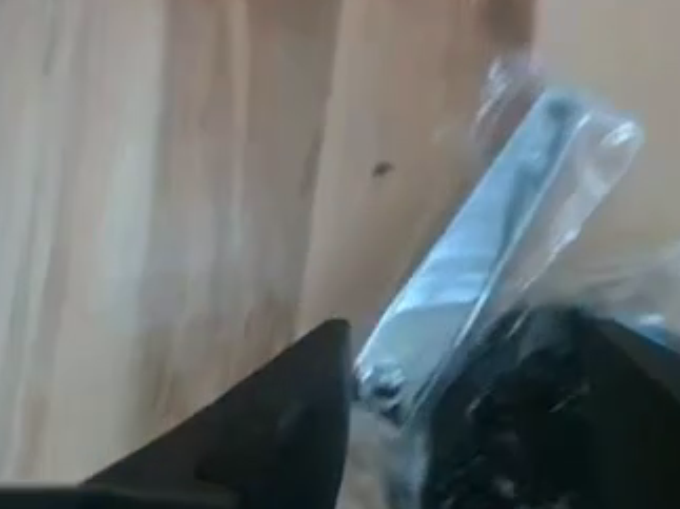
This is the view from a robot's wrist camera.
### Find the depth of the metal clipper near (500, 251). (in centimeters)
Approx. 13.4 cm.

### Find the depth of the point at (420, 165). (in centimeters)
Approx. 14.5 cm.

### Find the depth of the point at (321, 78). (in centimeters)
Approx. 14.8 cm.

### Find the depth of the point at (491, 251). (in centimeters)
Approx. 13.4 cm.

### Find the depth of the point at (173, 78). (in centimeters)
Approx. 15.0 cm.

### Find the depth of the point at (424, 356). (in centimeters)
Approx. 13.0 cm.

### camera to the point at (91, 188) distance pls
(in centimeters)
Approx. 14.9 cm.

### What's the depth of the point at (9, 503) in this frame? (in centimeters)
Approx. 3.7 cm.

